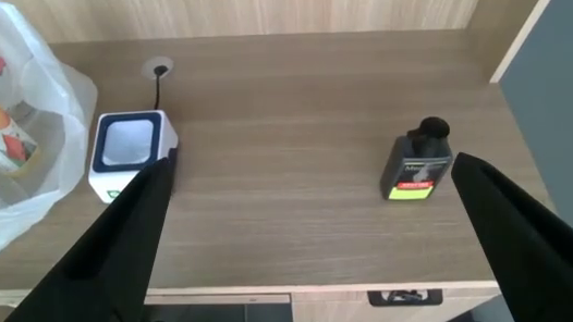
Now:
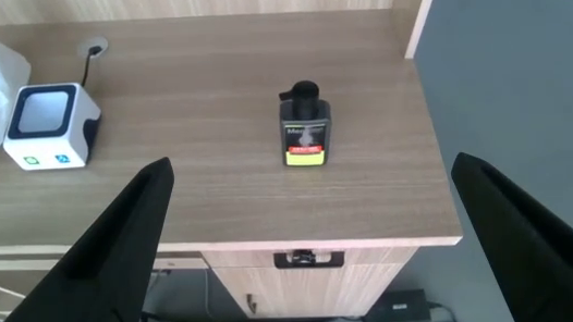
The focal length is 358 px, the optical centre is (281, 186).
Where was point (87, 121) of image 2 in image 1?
[170, 150]
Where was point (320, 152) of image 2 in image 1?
[429, 187]
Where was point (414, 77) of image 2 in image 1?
[503, 103]
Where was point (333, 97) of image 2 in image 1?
hidden
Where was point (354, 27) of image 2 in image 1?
[431, 48]
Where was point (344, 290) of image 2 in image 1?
[413, 318]
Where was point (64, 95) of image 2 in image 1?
[149, 123]
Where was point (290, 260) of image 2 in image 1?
[386, 298]
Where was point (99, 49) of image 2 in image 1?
[165, 69]
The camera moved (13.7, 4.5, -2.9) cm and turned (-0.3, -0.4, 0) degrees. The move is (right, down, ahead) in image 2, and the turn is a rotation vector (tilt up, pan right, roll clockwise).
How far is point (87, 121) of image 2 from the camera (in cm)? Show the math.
Same point in image 1: (170, 150)
Lens distortion: small
Without the rotation = (170, 150) rotated by (0.3, 0.4, 0) degrees = (173, 148)
Shift in x = 173 - 87 = 86 px
Pixels from centre = 173 - 281 = -108 px
Depth = (focal length * move right - pixels from centre * move ahead) / shift = (358 * 13.7 - (-108) * (-2.9)) / 86 = (4904.6 - 313.2) / 86 = 4591.4 / 86 = 53.4 cm
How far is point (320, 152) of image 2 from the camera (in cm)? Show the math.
Same point in image 1: (429, 187)
Lens distortion: small
Without the rotation = (429, 187) rotated by (0.3, 0.4, 0) degrees = (432, 185)
Shift in x = 432 - 320 = 112 px
Pixels from centre = 432 - 281 = 151 px
Depth = (focal length * move right - pixels from centre * move ahead) / shift = (358 * 13.7 - 151 * (-2.9)) / 112 = (4904.6 - (-437.9)) / 112 = 5342.5 / 112 = 47.7 cm
